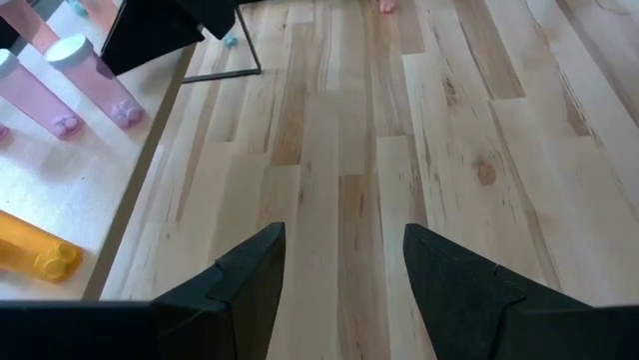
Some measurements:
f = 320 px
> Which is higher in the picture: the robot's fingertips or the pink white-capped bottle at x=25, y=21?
the pink white-capped bottle at x=25, y=21
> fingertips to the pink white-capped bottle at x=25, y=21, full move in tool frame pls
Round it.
left: 28 cm, up: 9 cm, forward: 22 cm
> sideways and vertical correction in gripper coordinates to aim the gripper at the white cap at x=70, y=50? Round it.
left: 16 cm, up: 6 cm
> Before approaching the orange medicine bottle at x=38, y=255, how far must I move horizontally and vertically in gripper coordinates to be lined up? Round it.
left: 16 cm, down: 4 cm
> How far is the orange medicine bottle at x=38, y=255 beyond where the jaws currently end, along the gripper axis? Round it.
roughly 5 cm
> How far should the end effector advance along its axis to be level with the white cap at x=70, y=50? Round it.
roughly 11 cm
